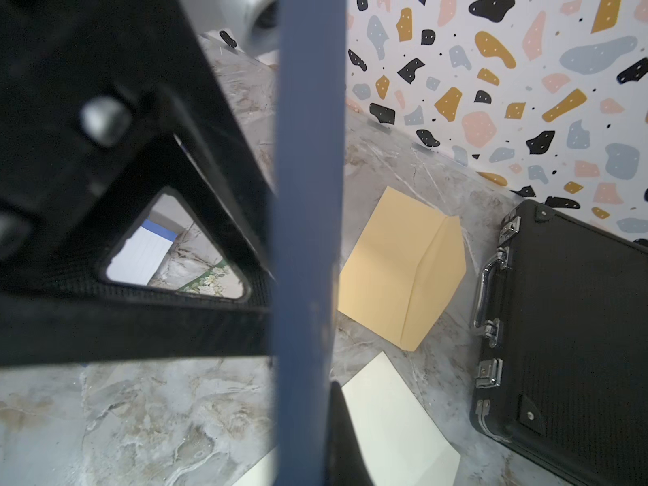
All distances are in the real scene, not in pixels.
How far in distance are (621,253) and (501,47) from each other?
0.303 meters

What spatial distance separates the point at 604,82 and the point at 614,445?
0.384 meters

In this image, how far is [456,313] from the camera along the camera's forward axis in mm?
367

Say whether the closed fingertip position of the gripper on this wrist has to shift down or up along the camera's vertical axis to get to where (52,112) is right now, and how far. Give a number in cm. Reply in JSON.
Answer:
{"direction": "up", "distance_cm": 6.7}

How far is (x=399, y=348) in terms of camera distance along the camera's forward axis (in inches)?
13.43

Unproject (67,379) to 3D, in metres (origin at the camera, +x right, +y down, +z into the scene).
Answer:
(-0.281, 0.139, 0.301)

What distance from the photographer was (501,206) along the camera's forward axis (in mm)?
459

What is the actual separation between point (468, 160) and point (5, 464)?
0.717 meters

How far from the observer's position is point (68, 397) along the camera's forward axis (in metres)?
0.293

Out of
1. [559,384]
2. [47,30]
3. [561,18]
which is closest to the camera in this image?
[47,30]

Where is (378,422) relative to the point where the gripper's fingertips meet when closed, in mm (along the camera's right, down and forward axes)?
(60, 135, 206)

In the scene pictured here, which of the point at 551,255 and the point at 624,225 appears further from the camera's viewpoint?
the point at 624,225

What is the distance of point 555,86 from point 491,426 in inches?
16.09

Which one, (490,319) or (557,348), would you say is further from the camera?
(490,319)

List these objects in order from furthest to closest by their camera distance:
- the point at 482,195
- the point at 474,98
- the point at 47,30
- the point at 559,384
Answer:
the point at 482,195
the point at 474,98
the point at 559,384
the point at 47,30

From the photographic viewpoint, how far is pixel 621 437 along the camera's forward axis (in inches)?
10.15

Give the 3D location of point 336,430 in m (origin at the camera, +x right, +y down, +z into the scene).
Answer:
(0.003, 0.045, 0.070)

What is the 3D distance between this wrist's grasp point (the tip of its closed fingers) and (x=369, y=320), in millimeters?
267

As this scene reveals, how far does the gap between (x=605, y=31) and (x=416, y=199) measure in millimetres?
274

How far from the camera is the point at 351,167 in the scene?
478 millimetres

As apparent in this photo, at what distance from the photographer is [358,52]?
1.583ft

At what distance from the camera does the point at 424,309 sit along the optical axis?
35.6 cm

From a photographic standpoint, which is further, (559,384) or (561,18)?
(561,18)

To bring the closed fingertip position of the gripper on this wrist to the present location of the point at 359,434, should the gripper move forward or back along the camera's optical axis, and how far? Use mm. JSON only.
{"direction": "forward", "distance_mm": 200}

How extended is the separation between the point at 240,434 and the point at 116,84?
12.99 inches

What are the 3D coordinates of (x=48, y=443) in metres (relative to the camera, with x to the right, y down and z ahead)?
(-0.274, 0.186, 0.275)

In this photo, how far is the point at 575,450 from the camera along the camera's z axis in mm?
249
